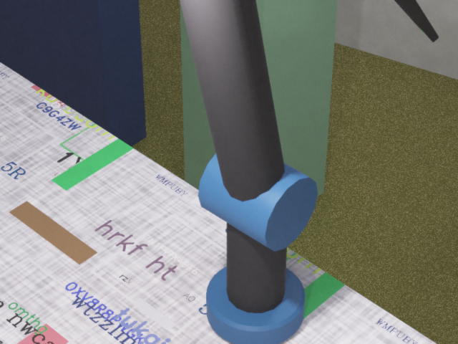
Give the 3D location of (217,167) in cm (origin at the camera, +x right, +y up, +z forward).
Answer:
(-1.2, 0.5, 124.8)

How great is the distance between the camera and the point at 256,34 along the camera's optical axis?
3.515 ft

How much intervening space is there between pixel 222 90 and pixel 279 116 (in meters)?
1.54

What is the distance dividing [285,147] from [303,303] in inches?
54.00

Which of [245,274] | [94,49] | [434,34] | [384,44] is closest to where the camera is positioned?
[245,274]

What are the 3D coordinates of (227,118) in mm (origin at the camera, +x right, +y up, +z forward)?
(-2, 50, 1130)

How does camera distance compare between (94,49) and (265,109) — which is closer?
(265,109)

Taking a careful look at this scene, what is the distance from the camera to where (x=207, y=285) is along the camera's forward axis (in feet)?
4.52

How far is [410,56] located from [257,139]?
89.06 inches

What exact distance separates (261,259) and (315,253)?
4.978ft

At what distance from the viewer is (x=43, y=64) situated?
3055 mm

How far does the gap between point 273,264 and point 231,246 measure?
0.05 metres

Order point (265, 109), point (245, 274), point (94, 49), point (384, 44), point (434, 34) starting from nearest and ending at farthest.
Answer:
1. point (265, 109)
2. point (245, 274)
3. point (434, 34)
4. point (94, 49)
5. point (384, 44)

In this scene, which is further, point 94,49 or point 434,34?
point 94,49

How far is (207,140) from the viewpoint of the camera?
276.4 centimetres

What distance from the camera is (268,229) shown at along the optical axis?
1219mm

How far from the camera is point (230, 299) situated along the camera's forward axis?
53.12 inches

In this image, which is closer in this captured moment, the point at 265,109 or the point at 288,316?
the point at 265,109

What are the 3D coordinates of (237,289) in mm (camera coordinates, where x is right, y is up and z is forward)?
(10, -130, 1324)

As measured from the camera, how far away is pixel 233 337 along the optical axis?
4.392 feet

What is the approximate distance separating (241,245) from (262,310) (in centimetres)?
9.9

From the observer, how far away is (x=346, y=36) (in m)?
3.41

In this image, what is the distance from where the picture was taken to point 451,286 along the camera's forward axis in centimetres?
271.0
